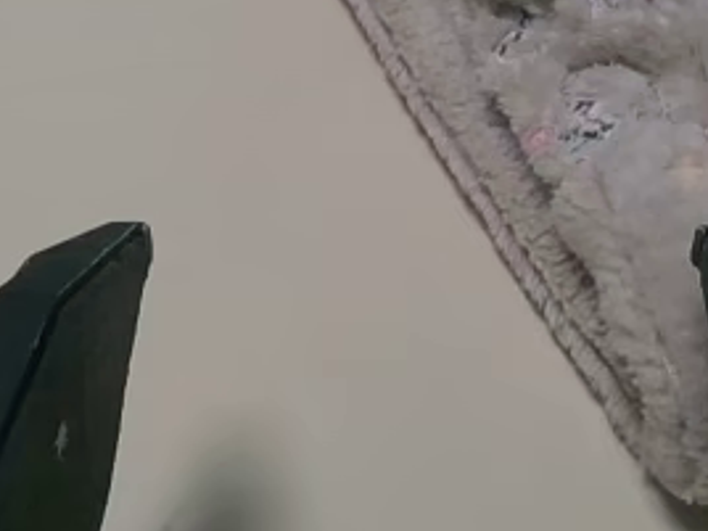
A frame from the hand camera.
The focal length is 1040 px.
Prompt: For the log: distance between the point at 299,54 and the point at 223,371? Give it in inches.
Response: It's about 3 inches.

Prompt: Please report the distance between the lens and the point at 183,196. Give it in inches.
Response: 7 inches from the camera.

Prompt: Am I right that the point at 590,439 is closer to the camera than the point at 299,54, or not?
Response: yes

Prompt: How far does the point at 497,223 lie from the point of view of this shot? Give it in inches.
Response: Estimated at 7 inches.

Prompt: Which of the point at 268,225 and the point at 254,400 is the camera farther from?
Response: The more distant is the point at 268,225.

